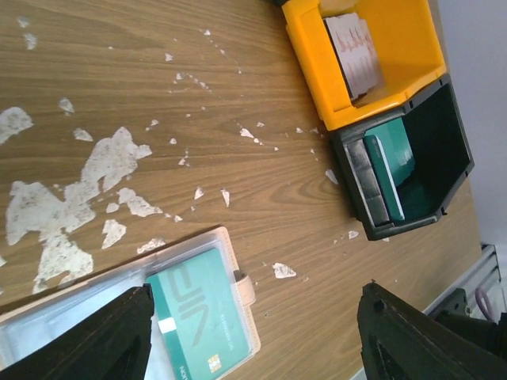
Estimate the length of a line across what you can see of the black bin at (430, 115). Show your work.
Physical size ≈ 11.2 cm
Edge pixels: (389, 110), (431, 222)
Apparent size = √((431 - 389)² + (222 - 110)²) = 120 px
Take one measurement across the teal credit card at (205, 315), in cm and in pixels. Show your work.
Physical size ≈ 5.6 cm
Edge pixels: (160, 329), (237, 307)
Apparent size = √((237 - 160)² + (329 - 307)²) = 80 px
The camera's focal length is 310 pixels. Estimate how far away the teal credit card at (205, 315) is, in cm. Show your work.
Depth = focal length · physical size / apparent size = 310 · 5.6 / 80 = 21.7 cm
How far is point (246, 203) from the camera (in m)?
0.259
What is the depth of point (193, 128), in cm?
23.5
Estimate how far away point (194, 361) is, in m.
0.204
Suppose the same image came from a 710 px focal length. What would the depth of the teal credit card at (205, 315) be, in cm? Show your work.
Depth = focal length · physical size / apparent size = 710 · 5.6 / 80 = 49.7 cm
